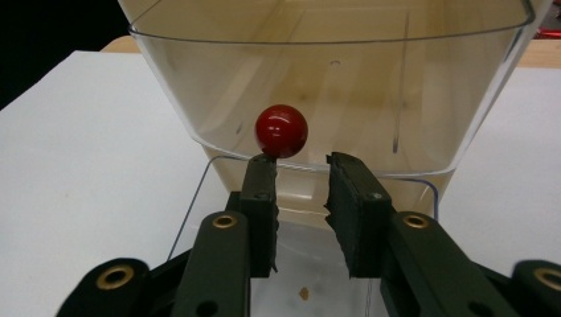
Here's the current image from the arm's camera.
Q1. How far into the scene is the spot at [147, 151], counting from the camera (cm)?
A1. 30.9cm from the camera.

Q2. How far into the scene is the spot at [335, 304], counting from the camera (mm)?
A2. Somewhere near 183mm.

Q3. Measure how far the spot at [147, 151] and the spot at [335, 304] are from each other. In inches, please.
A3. Roughly 9.5in in a straight line.

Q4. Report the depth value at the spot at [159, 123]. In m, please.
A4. The depth is 0.337m.

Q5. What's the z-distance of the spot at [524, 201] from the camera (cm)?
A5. I'd say 20.1cm.

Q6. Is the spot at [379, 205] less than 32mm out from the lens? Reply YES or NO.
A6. NO

